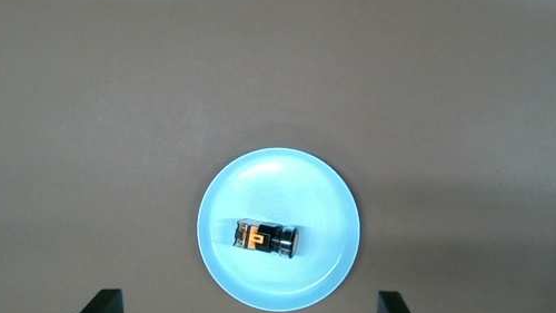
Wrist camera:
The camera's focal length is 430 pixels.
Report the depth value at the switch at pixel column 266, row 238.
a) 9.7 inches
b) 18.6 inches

b) 18.6 inches

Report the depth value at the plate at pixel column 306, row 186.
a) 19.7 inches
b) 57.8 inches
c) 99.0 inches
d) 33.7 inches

a) 19.7 inches

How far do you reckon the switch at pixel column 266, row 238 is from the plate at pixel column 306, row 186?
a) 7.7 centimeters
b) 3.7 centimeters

a) 7.7 centimeters

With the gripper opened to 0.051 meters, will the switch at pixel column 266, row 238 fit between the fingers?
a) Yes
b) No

a) Yes

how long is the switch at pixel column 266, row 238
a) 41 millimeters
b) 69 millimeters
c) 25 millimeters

b) 69 millimeters

